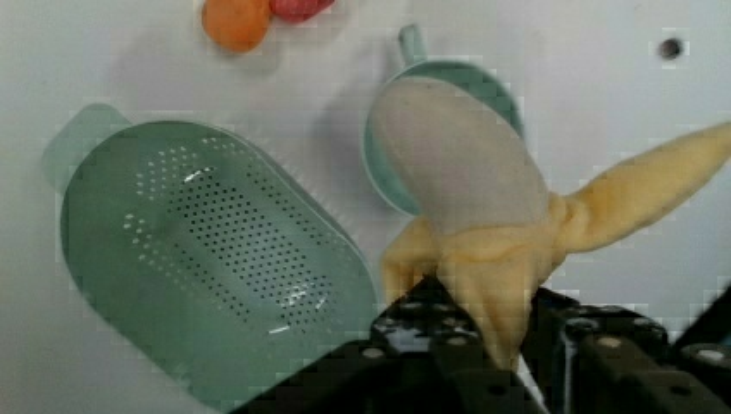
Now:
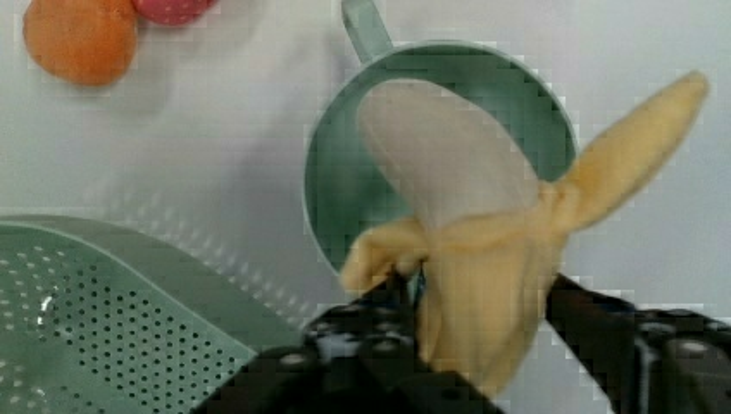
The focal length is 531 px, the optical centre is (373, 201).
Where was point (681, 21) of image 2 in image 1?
[561, 147]
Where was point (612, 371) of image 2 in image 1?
on the gripper
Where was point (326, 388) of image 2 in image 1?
on the gripper
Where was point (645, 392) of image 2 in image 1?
on the gripper
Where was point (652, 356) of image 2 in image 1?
on the gripper
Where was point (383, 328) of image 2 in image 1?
on the gripper
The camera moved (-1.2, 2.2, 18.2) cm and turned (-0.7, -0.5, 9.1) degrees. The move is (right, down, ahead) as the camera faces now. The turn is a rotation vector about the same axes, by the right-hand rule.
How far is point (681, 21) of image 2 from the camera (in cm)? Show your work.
In image 1: (561, 147)
Lens distortion: small
Corrected for the turn = (561, 147) rotated by (0.7, 0.5, -9.1) degrees = (555, 111)
Shift in x = 555 − 681 = -126 px
Pixels from centre = 555 − 373 = 182 px
Depth = (focal length × move right − pixels from centre × move ahead) / shift = (531 × (-1.2) − 182 × 18.2) / (-126) = (-637.2 − 3312.4) / (-126) = -3949.6 / (-126) = 31.3 cm
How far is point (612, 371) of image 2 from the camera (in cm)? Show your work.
In image 1: it moves with the camera, so can't triangulate
Estimated depth ≈ 12.8 cm
